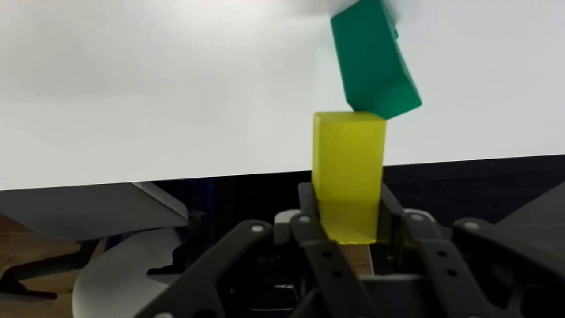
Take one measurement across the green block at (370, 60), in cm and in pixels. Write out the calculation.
Actual size ≈ 3.0 cm
Edges: (340, 71), (400, 50)
Apparent size = √((400 − 340)² + (71 − 50)²) = 64 px
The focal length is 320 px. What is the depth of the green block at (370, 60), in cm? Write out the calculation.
Distance from the camera = focal length × actual size / apparent size = 320 × 3.0 / 64 = 15.0 cm
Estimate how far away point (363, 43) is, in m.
0.166
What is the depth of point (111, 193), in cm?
88.8
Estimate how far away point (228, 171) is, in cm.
33.6
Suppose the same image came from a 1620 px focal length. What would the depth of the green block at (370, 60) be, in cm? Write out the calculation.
Distance from the camera = focal length × actual size / apparent size = 1620 × 3.0 / 64 = 75.9 cm
